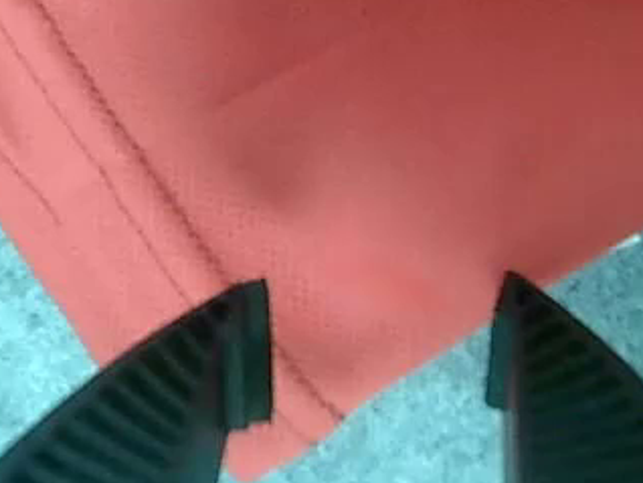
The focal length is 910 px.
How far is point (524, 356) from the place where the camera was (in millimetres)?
112

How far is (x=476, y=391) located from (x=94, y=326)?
6.9 cm

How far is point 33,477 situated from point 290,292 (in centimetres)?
6.2

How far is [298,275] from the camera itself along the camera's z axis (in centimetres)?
14.8

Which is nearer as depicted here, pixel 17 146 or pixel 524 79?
pixel 524 79

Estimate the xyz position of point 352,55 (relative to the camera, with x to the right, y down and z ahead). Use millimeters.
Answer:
(5, -29, 139)

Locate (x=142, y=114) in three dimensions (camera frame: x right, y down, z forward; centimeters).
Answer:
(-3.0, -2.1, 15.3)

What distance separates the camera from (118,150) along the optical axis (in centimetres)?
15.4

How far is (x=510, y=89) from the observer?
0.14 m

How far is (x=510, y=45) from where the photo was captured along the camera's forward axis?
5.28 inches

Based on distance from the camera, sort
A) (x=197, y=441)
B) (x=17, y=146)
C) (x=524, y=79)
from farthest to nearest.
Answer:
(x=17, y=146)
(x=524, y=79)
(x=197, y=441)

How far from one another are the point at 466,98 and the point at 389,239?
0.083 ft

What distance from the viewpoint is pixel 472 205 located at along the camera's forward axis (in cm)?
14.1

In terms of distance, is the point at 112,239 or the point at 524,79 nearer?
the point at 524,79

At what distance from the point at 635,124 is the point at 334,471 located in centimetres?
8.2

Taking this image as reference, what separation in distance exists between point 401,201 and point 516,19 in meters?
0.03

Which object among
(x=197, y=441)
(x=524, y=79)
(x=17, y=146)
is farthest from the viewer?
(x=17, y=146)

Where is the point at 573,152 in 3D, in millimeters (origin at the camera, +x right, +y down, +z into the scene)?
(38, -13, 137)

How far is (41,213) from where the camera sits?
6.27 inches

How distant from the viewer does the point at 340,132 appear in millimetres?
141

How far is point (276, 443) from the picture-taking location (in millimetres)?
166

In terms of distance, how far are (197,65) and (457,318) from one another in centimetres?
5.9
